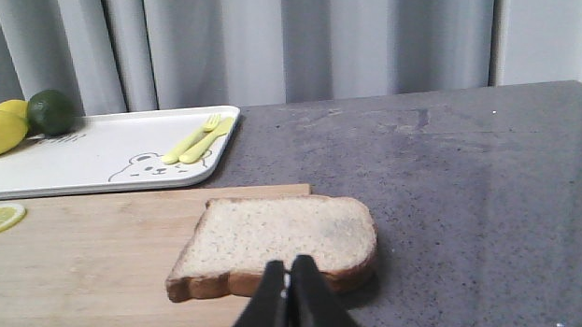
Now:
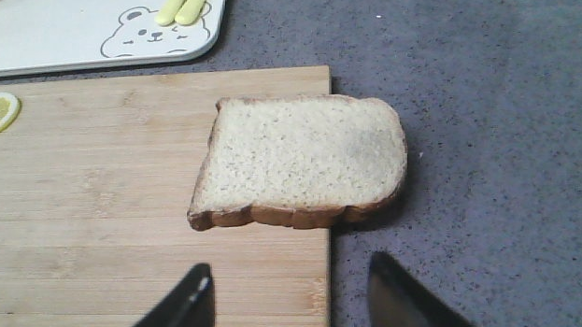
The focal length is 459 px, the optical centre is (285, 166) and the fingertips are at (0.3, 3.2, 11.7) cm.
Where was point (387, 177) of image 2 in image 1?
[358, 251]
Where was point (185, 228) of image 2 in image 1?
[162, 301]
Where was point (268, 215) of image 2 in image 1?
[245, 283]
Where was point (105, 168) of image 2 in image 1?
[93, 256]
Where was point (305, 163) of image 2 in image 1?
[283, 241]
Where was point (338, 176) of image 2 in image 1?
[313, 250]
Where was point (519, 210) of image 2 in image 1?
[488, 292]
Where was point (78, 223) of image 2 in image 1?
[58, 298]
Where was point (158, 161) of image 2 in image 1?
[145, 250]
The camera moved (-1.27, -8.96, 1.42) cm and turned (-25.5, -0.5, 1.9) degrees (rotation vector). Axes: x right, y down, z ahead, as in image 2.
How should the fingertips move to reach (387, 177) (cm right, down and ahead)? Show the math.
Match in image 1: (358, 251)
Lens distortion: small
Without the rotation = (358, 251) rotated by (25.5, 0.5, -1.9) degrees = (363, 40)
Disparity in y = 40 - 177 = -137 px
Pixels from centre = 40 - 166 = -126 px
Depth = (focal length × move down - pixels from centre × move ahead) / disparity = (459 × (-8.96) - (-126) × 1.42) / (-137) = (-4112.64 - (-178.92)) / (-137) = -3933.72 / (-137) = 28.7 cm
Right of the camera = (x - centre x) × depth / focal length = (387 - 285) × 28.7 / 459 = 6.4 cm
Down from the camera = (y - centre y) × depth / focal length = (177 - 166) × 28.7 / 459 = 0.7 cm
Offset = (right, down, depth) - fingertips = (6.4, 0.7, 28.7) - (0.3, 3.2, 11.7) = (6.1, -2.5, 17.0) cm
Between the fingers? no
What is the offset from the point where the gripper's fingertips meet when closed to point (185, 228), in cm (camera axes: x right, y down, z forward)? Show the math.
Match in image 1: (162, 301)
Lens distortion: small
Without the rotation = (162, 301) rotated by (25.5, 0.5, -1.9) degrees = (171, 96)
Disparity in y = 96 - 228 = -132 px
Pixels from centre = 96 - 166 = -70 px
Depth = (focal length × move down - pixels from centre × move ahead) / disparity = (459 × (-8.96) - (-70) × 1.42) / (-132) = (-4112.64 - (-99.4)) / (-132) = -4013.24 / (-132) = 30.4 cm
Right of the camera = (x - centre x) × depth / focal length = (185 - 285) × 30.4 / 459 = -6.6 cm
Down from the camera = (y - centre y) × depth / focal length = (228 - 166) × 30.4 / 459 = 4.1 cm
Offset = (right, down, depth) - fingertips = (-6.6, 4.1, 30.4) - (0.3, 3.2, 11.7) = (-6.9, 0.9, 18.7) cm
Between the fingers? no
